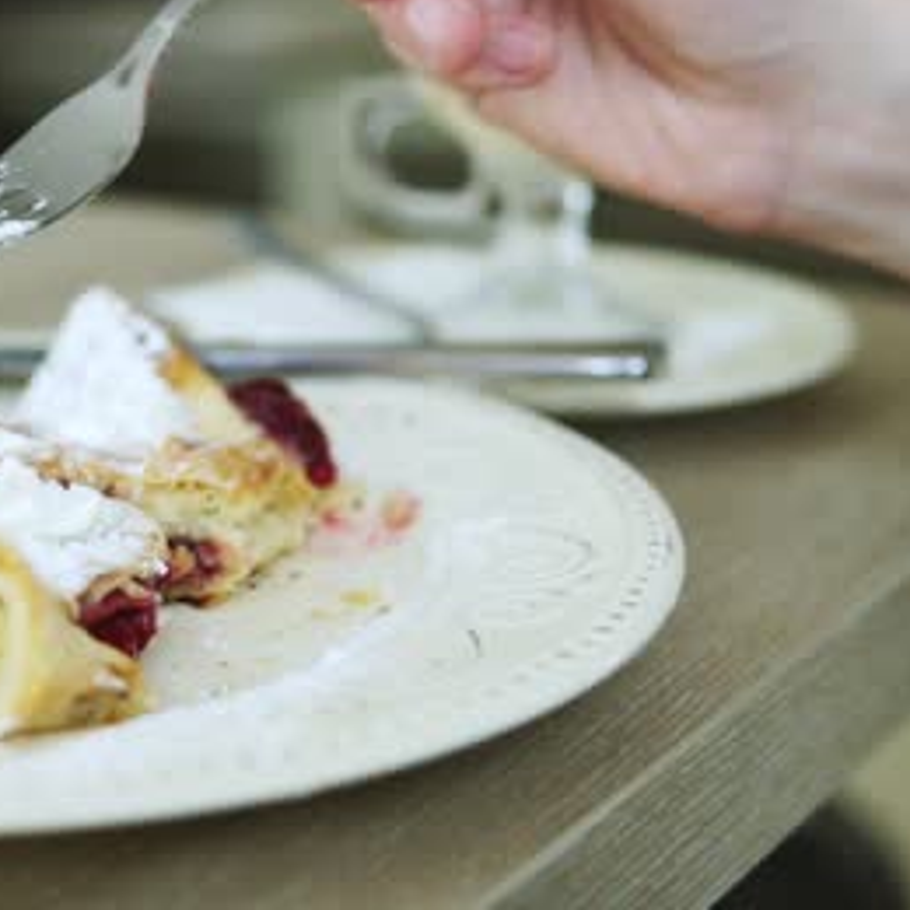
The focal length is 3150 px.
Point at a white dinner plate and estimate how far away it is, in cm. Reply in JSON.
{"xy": [645, 281], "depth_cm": 84.1}
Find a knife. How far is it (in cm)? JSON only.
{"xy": [253, 358], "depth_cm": 71.7}
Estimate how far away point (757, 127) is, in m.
0.696
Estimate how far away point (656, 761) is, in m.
0.551
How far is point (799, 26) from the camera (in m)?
0.666
